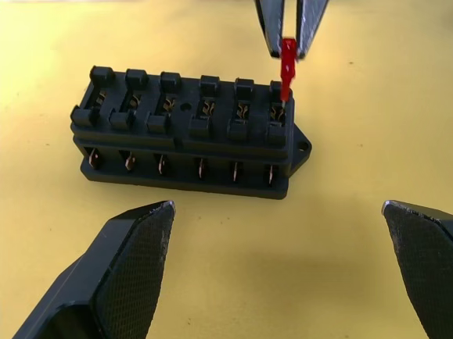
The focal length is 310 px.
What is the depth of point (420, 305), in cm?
8.1
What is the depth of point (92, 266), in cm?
6.2
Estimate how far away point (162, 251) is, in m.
0.093
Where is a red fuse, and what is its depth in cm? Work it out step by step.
Pixel: (288, 68)
Endpoints: (286, 101), (289, 38)
Size in the image = √((289 − 286)² + (101 − 38)²) = 63 px
Real size ≈ 2.4 cm
Depth = focal length × real size / size in the image = 310 × 2.4 / 63 = 11.8 cm
